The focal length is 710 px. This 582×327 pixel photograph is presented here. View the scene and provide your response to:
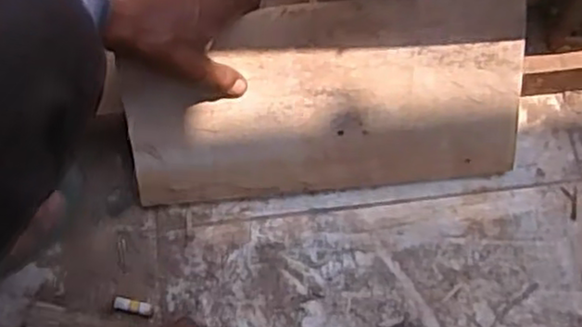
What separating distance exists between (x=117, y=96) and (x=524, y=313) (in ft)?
1.329

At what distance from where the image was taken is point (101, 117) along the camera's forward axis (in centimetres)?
61.6

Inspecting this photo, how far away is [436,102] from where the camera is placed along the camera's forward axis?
0.622m

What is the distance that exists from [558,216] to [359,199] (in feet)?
0.597

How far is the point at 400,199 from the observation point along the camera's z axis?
0.672m

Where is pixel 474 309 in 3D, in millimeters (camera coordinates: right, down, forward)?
(160, 128, 644)

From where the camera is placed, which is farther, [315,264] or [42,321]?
[315,264]

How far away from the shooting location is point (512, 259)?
657 mm

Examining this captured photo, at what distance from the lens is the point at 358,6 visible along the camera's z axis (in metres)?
0.589

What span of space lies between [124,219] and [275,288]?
0.153 metres

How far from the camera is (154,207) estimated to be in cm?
65.9

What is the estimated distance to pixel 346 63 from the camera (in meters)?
0.602

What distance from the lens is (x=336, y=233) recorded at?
2.155 ft

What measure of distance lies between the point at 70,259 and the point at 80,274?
16 mm

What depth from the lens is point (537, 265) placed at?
2.153 ft

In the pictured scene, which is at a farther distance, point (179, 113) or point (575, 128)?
point (575, 128)

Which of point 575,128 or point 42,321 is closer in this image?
point 42,321

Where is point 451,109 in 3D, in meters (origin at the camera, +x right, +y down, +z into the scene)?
(0.140, -0.047, 0.627)

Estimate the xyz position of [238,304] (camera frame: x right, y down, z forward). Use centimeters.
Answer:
(-4.7, 12.5, 63.8)

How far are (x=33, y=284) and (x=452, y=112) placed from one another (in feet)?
1.329

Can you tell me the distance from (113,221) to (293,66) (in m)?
0.222
